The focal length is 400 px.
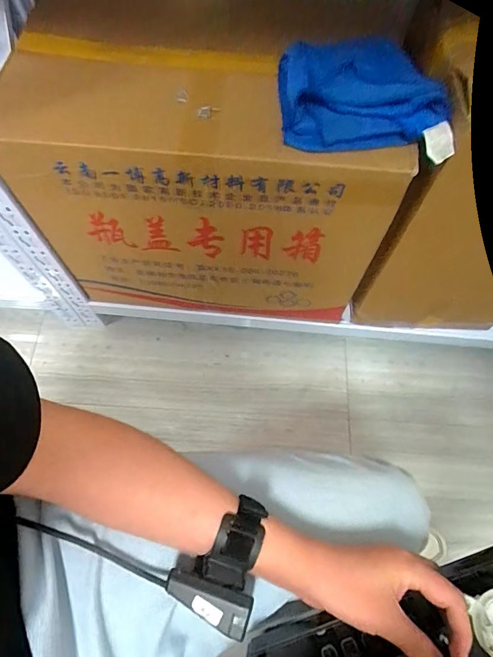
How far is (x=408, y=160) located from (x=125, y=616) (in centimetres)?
56.4

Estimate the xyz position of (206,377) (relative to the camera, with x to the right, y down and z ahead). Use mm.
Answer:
(-101, 126, 1005)

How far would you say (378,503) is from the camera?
1.214 ft

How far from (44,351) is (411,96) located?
96.9cm

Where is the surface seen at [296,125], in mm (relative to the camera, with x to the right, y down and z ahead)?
(63, -255, 496)

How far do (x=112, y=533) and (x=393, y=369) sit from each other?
852mm

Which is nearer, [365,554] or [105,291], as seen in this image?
[365,554]

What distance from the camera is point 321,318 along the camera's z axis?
2.921 ft

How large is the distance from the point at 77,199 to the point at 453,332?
0.827m

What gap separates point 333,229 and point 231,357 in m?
0.507

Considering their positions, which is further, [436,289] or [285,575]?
[436,289]

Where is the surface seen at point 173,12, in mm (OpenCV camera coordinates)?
(-149, -645, 807)

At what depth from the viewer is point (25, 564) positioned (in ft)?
1.018

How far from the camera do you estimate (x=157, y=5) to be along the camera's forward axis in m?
0.769

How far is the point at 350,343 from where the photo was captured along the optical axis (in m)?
1.040

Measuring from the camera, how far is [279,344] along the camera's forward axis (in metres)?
1.045

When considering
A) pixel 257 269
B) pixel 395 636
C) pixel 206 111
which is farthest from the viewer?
pixel 257 269

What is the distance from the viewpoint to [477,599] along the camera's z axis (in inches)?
12.15

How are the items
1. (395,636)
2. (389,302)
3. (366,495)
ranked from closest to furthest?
(395,636)
(366,495)
(389,302)

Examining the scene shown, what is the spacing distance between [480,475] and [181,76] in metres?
1.032

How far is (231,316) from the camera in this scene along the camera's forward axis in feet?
3.043

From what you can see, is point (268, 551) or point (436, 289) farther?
point (436, 289)

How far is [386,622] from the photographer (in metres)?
0.289
